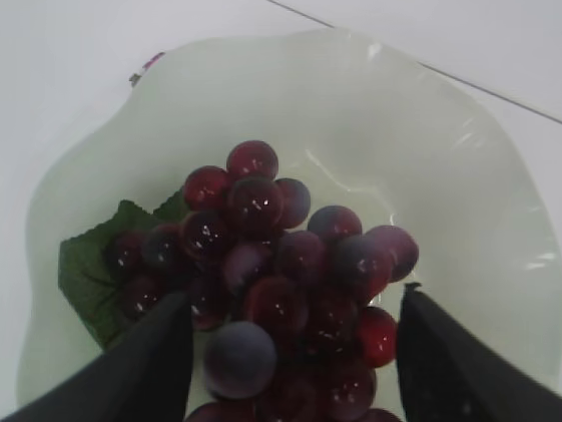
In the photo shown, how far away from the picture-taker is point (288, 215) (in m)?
0.16

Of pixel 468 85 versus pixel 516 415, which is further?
pixel 468 85

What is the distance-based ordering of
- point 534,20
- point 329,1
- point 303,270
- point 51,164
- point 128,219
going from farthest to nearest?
point 534,20
point 329,1
point 51,164
point 128,219
point 303,270

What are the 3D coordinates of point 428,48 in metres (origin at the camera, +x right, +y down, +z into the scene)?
(0.087, -0.096, 0.288)

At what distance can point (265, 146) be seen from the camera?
6.86 inches

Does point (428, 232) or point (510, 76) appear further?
point (510, 76)

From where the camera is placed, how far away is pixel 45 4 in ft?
0.79

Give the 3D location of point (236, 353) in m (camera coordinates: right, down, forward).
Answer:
(-0.010, 0.033, 0.116)

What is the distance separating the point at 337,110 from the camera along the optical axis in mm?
240

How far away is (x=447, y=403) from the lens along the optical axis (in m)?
0.09

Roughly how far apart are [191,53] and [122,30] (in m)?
0.04

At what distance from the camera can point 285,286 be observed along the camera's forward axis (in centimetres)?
13.4

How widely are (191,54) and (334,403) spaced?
168 millimetres

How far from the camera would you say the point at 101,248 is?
17.5cm

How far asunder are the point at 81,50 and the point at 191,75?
2.29 inches

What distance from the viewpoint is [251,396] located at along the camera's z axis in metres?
0.12

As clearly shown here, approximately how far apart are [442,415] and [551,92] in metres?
0.27

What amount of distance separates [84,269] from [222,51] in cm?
11.8

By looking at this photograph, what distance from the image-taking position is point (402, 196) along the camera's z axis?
9.80 inches

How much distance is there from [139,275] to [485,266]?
0.16 metres

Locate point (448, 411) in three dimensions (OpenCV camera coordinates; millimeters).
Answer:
(30, 36, 89)

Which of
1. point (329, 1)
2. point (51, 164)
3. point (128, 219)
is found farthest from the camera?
point (329, 1)

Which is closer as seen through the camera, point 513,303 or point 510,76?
point 513,303
